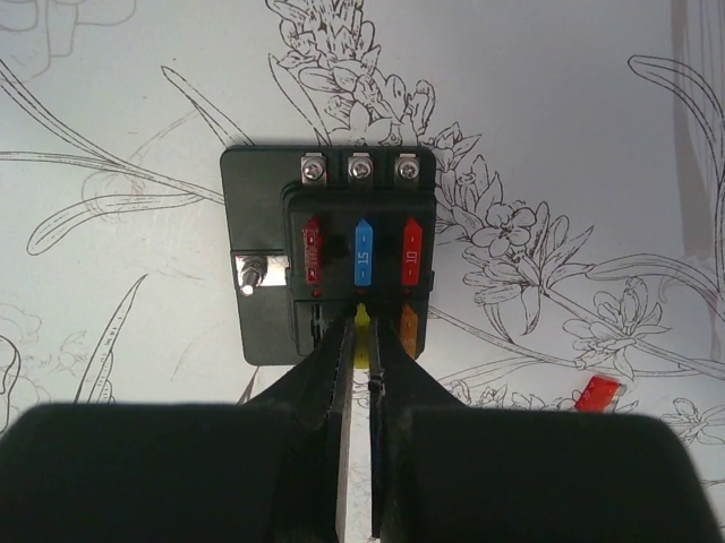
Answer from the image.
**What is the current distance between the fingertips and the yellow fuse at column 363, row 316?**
0.7 cm

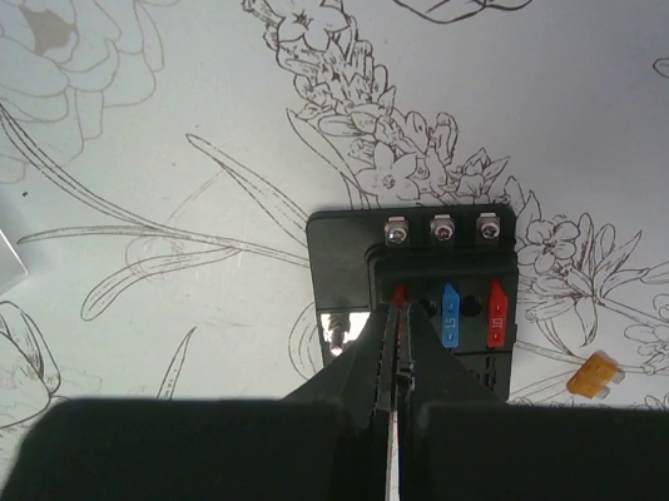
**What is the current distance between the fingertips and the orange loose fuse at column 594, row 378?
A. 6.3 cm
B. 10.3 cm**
B.

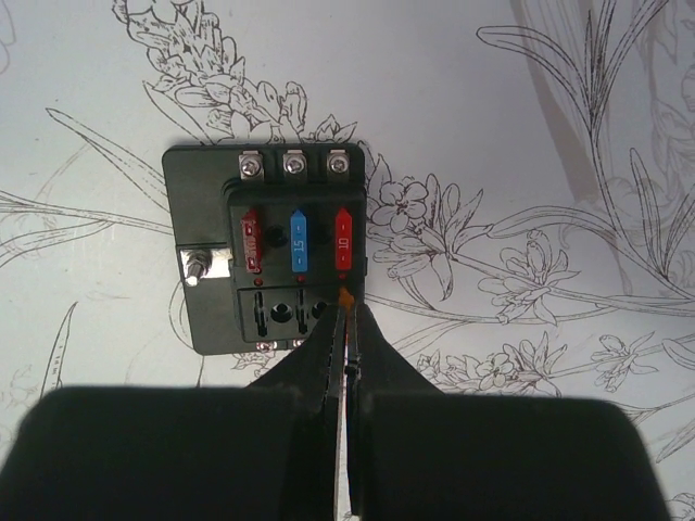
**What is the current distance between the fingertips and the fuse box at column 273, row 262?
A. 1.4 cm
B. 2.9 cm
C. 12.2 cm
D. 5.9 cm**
B.

